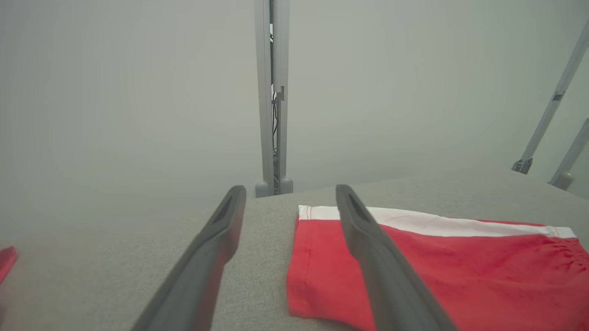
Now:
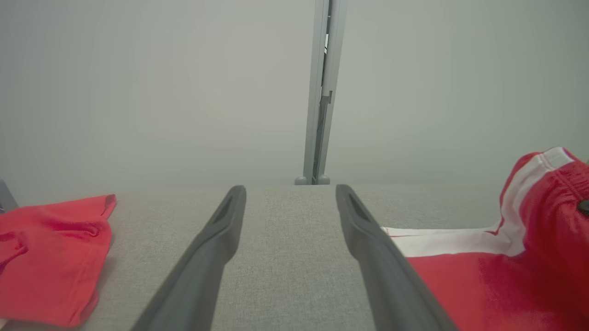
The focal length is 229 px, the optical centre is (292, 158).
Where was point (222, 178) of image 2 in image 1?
[170, 195]
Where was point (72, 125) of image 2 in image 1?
out of view
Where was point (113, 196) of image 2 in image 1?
[11, 249]
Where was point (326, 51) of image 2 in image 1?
[271, 42]
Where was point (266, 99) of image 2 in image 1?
[209, 101]
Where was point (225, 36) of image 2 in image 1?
[149, 30]
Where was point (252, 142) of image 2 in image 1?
[200, 151]
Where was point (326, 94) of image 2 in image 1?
[277, 90]
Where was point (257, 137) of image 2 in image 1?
[205, 145]
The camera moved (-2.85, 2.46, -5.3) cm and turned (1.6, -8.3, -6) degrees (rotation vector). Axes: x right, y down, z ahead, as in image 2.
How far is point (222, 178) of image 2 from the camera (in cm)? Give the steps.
Same point in image 1: (170, 195)
Lens distortion: small
With the camera's turn undone = (170, 195) rotated by (-1.6, 8.3, 6) degrees = (206, 188)
Disparity in x = 206 - 222 = -16 px
Pixels from centre = 206 - 292 = -86 px
Depth = (focal length * move right - pixels from centre * move ahead) / disparity = (229 * (-2.85) - (-86) * (-5.3)) / (-16) = (-652.65 - 455.8) / (-16) = -1108.45 / (-16) = 69.3 cm
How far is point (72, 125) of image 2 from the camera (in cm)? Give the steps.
Same point in image 1: out of view, so can't triangulate
Estimated depth ~ 57.6 cm
